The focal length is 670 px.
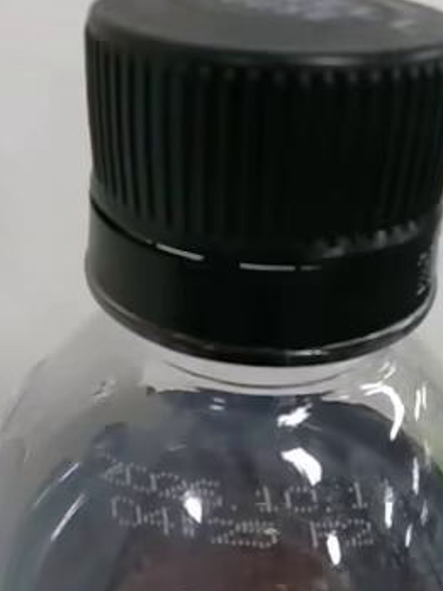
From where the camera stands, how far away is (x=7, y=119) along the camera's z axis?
17.6cm

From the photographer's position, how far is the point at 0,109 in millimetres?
174

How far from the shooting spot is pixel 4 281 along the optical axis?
0.616 feet

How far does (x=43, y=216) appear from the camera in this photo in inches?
7.35
